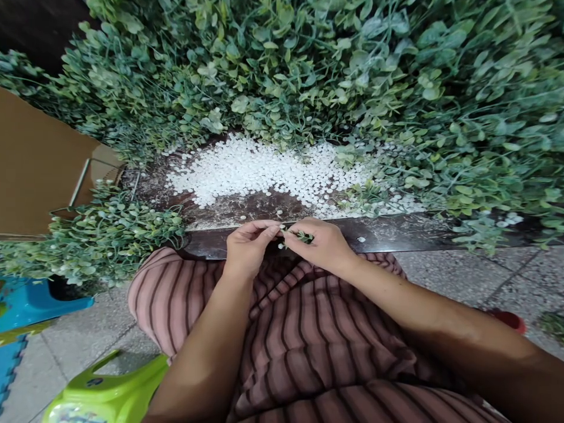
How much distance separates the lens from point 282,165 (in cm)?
33.7

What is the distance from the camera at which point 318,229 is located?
0.24 m

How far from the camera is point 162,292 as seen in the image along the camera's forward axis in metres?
0.26

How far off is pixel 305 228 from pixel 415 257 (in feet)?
1.71

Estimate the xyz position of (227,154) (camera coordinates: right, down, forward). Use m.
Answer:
(-0.112, -0.156, 0.374)

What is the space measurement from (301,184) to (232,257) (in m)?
0.19

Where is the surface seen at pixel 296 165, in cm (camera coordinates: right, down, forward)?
(2.6, -11.1, 33.5)

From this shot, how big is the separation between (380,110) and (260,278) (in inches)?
16.63

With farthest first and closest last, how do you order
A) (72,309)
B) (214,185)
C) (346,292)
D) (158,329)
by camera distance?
1. (72,309)
2. (214,185)
3. (346,292)
4. (158,329)

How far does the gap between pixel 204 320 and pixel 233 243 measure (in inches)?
4.84

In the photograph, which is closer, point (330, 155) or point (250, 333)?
point (250, 333)

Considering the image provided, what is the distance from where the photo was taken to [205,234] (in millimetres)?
342

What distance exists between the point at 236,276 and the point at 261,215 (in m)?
0.14

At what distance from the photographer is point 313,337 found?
22.0 cm

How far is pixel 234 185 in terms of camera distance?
35.1 centimetres

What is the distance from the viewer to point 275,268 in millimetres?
421

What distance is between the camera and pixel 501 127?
187 mm

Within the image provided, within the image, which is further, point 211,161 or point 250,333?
point 211,161

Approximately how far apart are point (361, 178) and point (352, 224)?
0.334 ft

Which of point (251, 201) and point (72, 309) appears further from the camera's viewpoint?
point (72, 309)

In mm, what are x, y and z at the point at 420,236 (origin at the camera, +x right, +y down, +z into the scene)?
(196, 48, 274)

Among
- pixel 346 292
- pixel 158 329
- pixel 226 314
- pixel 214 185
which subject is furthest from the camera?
pixel 214 185

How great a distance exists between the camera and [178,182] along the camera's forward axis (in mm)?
384
